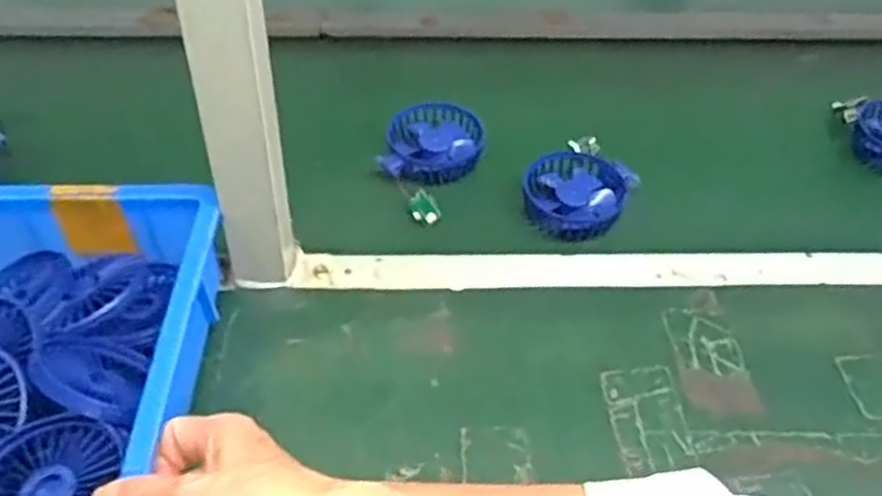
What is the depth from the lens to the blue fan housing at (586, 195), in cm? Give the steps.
Opposite edges: (522, 180), (637, 180)
Real size across the line of sight ≈ 10.1 cm
Apparent size = 637 − 522 = 115 px
Focal length ≈ 780 px
Distance from the camera = focal length × real size / apparent size = 780 × 10.1 / 115 = 68.5 cm
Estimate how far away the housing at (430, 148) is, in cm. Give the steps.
Opposite edges: (378, 156), (480, 156)
Real size across the line of sight ≈ 9.5 cm
Apparent size = 480 − 378 = 102 px
Distance from the camera = focal length × real size / apparent size = 780 × 9.5 / 102 = 72.6 cm
